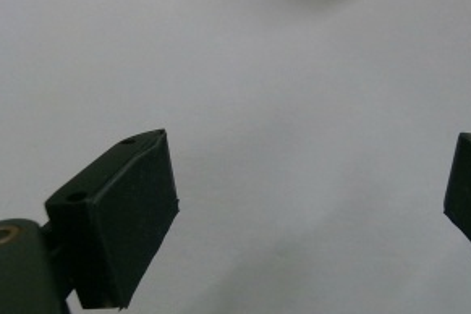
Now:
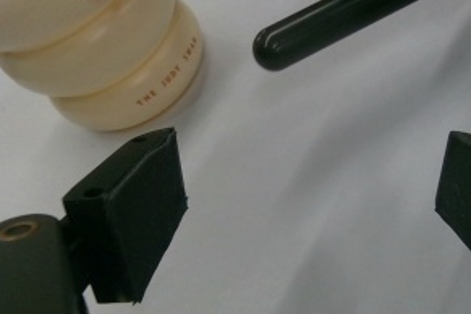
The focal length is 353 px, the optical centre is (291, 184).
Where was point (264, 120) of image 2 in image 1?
[418, 5]
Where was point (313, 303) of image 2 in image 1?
[440, 121]
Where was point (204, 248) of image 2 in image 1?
[353, 64]
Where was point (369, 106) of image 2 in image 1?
out of view
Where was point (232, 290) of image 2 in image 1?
[374, 95]
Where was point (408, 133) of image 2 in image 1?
out of view
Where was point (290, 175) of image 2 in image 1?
[434, 44]
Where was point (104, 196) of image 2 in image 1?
on the gripper
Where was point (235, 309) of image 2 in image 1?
[375, 107]
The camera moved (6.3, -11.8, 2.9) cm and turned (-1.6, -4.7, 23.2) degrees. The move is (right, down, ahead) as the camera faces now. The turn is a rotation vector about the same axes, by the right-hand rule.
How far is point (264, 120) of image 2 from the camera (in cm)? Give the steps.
In image 1: (418, 5)
Lens distortion: small
Without the rotation = (418, 5) rotated by (1.6, 4.7, -23.2) degrees = (366, -55)
Parallax in y = -55 − 120 = -175 px
Pixels from centre = -55 − 184 = -239 px
Depth = (focal length × move down − pixels from centre × move ahead) ÷ parallax = (353 × (-11.8) − (-239) × 2.9) ÷ (-175) = (-4165.4 − (-693.1)) ÷ (-175) = -3472.3 ÷ (-175) = 19.8 cm
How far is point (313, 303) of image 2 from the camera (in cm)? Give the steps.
In image 1: (440, 121)
Lens distortion: small
Without the rotation = (440, 121) rotated by (1.6, 4.7, -23.2) degrees = (435, 47)
Parallax in y = 47 − 303 = -256 px
Pixels from centre = 47 − 184 = -137 px
Depth = (focal length × move down − pixels from centre × move ahead) ÷ parallax = (353 × (-11.8) − (-137) × 2.9) ÷ (-256) = (-4165.4 − (-397.3)) ÷ (-256) = -3768.1 ÷ (-256) = 14.7 cm
